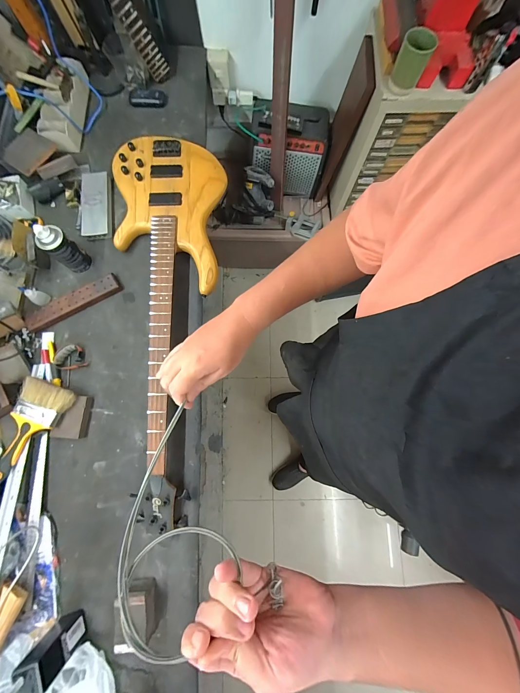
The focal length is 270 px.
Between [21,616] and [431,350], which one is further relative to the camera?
[21,616]

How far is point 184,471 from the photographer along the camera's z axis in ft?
2.168

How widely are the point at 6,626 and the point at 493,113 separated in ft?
3.361

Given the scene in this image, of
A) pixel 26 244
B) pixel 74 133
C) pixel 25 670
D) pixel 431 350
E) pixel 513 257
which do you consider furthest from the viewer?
pixel 74 133

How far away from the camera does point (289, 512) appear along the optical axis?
4.361 ft

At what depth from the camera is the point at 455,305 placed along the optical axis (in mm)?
198

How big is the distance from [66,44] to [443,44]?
1.050 m

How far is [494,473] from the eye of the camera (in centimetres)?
17.1

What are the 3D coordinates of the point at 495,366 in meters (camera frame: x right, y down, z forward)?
(0.156, 0.013, 0.180)

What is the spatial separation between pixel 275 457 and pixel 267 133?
55.97 inches

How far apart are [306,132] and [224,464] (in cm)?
148.1

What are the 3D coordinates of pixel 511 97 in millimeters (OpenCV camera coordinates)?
(155, -154, 168)

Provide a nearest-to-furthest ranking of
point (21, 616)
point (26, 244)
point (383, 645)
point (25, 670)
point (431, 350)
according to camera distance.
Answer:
1. point (431, 350)
2. point (383, 645)
3. point (25, 670)
4. point (21, 616)
5. point (26, 244)

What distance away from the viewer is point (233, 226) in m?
1.220

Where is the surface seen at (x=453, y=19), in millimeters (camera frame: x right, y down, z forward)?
(465, -787, 655)

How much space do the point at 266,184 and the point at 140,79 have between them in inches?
19.78

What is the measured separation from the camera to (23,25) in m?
0.802

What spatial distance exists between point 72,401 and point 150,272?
367 mm

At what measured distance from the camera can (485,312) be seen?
179 mm

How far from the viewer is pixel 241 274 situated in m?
1.576

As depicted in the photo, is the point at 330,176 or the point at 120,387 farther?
the point at 330,176

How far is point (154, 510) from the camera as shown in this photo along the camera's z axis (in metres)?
0.612

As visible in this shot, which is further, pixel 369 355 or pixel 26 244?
pixel 26 244
